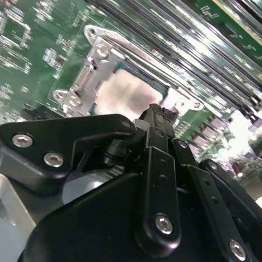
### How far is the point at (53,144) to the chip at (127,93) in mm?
Roughly 94 mm

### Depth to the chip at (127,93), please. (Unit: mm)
Roughly 161 mm

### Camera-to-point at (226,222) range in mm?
Roughly 73 mm

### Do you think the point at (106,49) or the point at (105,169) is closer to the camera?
The point at (105,169)

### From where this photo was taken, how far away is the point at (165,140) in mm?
Roughly 120 mm

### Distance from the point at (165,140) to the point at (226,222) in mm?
Roughly 56 mm

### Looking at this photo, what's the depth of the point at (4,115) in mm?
Roughly 188 mm

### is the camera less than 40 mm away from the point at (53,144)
No

